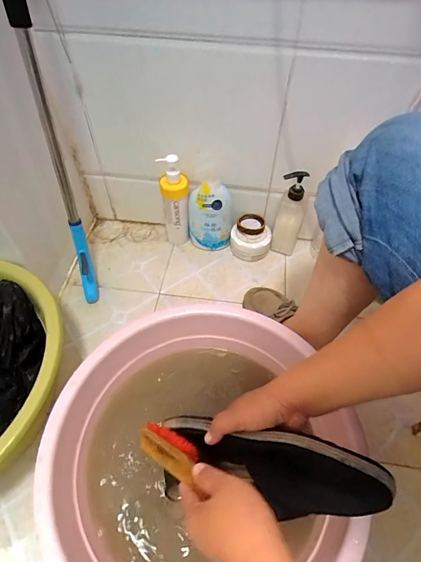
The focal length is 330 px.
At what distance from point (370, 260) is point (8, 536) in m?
0.67

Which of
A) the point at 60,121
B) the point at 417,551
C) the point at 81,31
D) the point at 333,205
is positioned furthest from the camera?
the point at 60,121

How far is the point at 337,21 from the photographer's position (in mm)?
539

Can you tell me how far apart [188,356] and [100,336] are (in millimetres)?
261

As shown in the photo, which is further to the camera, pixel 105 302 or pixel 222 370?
pixel 105 302

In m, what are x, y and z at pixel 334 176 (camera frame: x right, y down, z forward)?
(0.162, -0.135, 0.435)

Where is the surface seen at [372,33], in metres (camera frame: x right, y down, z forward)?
(0.268, -0.407, 0.552)

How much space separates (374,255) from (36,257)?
0.76 m

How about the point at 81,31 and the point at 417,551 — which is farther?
the point at 81,31

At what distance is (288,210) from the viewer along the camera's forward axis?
31.99 inches

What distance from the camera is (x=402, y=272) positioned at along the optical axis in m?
0.37

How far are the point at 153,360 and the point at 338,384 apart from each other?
329 mm

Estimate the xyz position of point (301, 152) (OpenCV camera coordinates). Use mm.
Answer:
(194, -275, 715)

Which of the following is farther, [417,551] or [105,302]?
[105,302]

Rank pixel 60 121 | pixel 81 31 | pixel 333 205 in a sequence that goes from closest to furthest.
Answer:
pixel 333 205 < pixel 81 31 < pixel 60 121

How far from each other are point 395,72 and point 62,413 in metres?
0.78

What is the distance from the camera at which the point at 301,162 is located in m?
0.73

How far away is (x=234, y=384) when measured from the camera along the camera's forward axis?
60.4 centimetres

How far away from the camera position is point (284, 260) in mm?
894

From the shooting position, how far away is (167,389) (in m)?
0.58

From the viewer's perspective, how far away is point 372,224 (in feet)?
1.26

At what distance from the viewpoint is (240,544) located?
0.25 meters

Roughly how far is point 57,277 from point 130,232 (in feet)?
0.78
